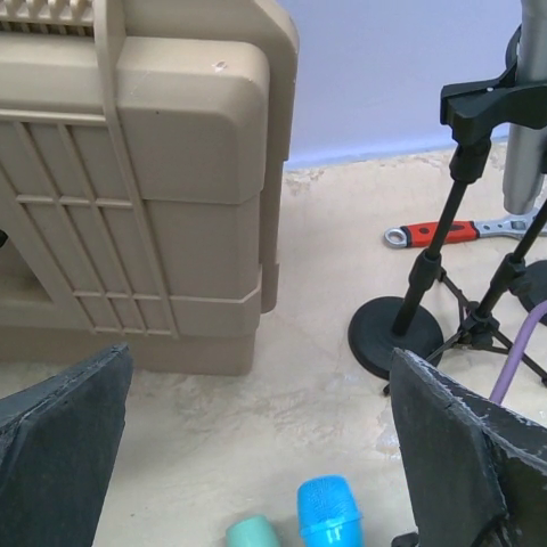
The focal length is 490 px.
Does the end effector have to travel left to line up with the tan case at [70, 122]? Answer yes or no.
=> Yes.
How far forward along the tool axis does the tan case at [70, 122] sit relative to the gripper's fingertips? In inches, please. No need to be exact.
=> 3 inches ahead.
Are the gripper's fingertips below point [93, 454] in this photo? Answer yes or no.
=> No.
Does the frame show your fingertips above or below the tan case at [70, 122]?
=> In the frame, the fingertips are below the tan case at [70, 122].
